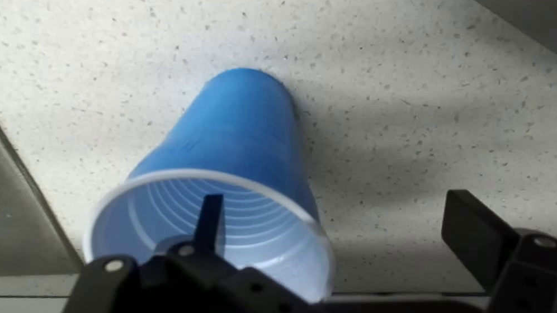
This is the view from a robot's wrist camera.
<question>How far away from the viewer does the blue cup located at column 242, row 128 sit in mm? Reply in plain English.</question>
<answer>The blue cup located at column 242, row 128 lies at roughly 159 mm from the camera.</answer>
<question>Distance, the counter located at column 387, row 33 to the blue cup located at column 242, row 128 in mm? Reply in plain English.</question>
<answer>Measured in 3D, the distance from the counter located at column 387, row 33 to the blue cup located at column 242, row 128 is 102 mm.</answer>
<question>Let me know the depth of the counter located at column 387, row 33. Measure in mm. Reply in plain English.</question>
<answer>The counter located at column 387, row 33 appears at a camera distance of 212 mm.</answer>
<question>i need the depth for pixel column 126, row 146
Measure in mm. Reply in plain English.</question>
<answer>Measured from the camera, pixel column 126, row 146 is 267 mm away.</answer>
